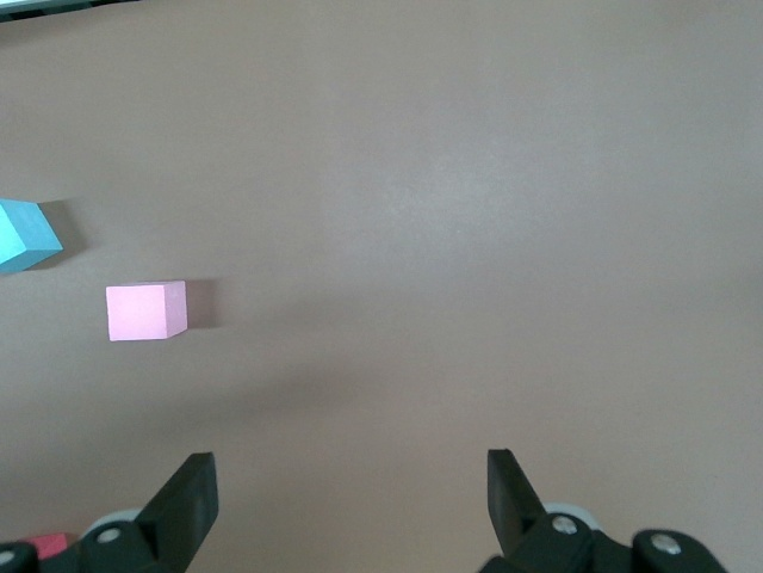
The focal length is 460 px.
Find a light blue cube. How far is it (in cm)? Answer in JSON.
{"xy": [23, 234], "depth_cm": 48.7}
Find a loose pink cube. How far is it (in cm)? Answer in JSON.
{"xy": [144, 310], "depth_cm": 48.9}
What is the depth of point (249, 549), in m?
0.577
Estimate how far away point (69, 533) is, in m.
0.570
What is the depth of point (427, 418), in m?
0.568
